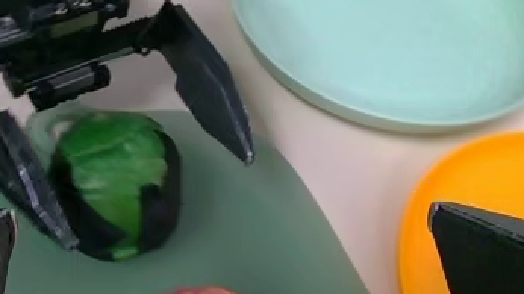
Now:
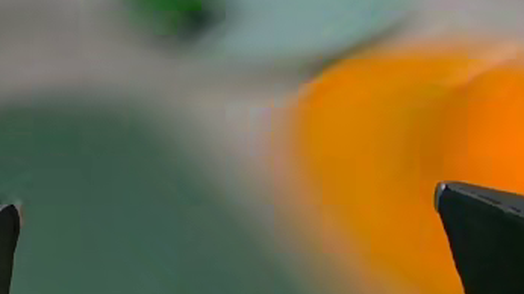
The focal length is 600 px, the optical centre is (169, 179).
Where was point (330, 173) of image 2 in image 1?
[431, 259]
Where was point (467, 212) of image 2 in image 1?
on the gripper
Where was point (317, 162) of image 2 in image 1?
[419, 243]
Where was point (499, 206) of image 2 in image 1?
on the gripper
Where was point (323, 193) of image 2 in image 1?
[420, 283]
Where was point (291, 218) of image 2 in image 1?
out of view
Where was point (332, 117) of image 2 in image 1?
[441, 186]
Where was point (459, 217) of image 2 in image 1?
on the gripper
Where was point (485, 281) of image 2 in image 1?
on the gripper
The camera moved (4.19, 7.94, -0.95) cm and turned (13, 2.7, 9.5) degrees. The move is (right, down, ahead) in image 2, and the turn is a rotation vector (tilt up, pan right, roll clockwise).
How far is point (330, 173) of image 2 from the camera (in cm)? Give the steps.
Same point in image 1: (431, 259)
Lens distortion: small
With the camera's turn undone = (431, 259) rotated by (-13, -2.7, -9.5) degrees = (431, 356)
Parallax in y = 356 - 173 = 183 px
Pixels from centre = 356 - 179 = 177 px
Depth = (focal length * move down - pixels from centre * move ahead) / parallax = (600 * 7.94 - 177 * (-0.95)) / 183 = (4764 - (-168.15)) / 183 = 4932.15 / 183 = 27.0 cm
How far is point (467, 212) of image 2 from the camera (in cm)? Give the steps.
Same point in image 1: it moves with the camera, so can't triangulate
Depth by eye ~ 9.4 cm
